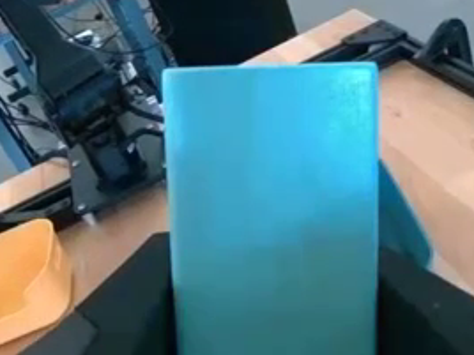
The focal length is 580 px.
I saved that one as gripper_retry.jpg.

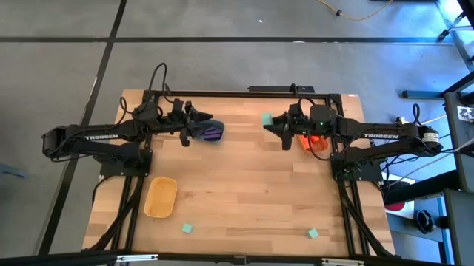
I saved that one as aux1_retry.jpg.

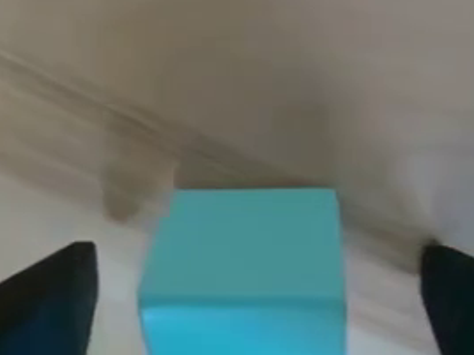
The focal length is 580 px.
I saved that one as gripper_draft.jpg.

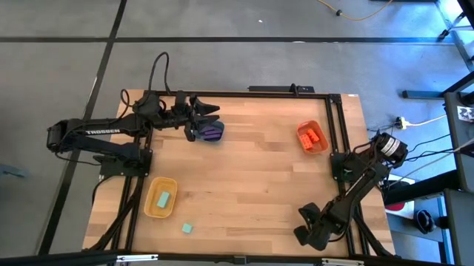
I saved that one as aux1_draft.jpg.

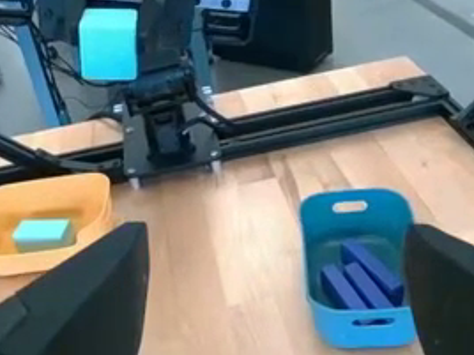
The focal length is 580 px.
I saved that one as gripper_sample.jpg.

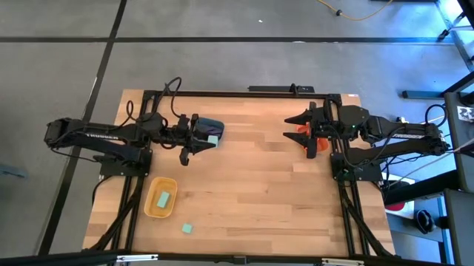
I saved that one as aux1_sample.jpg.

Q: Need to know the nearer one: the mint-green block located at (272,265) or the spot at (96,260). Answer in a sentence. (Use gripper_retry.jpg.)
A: Of the two, the mint-green block located at (272,265) and the spot at (96,260), the one nearest the camera is the mint-green block located at (272,265).
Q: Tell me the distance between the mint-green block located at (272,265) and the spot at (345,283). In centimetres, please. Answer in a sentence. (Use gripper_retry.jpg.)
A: The straight-line distance between the mint-green block located at (272,265) and the spot at (345,283) is 1.1 cm.
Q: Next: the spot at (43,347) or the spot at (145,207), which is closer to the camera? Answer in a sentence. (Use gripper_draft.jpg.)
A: Between the spot at (145,207) and the spot at (43,347), the nearer to the camera turns out to be the spot at (43,347).
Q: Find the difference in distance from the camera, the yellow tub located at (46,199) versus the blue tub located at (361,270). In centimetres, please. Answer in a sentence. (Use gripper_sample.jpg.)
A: The yellow tub located at (46,199) is farther from the camera than the blue tub located at (361,270) by 12.5 cm.
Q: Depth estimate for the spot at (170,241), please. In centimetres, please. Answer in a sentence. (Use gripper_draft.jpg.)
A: Relative to the camera, the spot at (170,241) sits at a depth of 9.6 cm.
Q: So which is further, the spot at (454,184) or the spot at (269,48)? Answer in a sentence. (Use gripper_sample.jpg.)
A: Seen from the camera, of the spot at (454,184) and the spot at (269,48) the further one is the spot at (269,48).
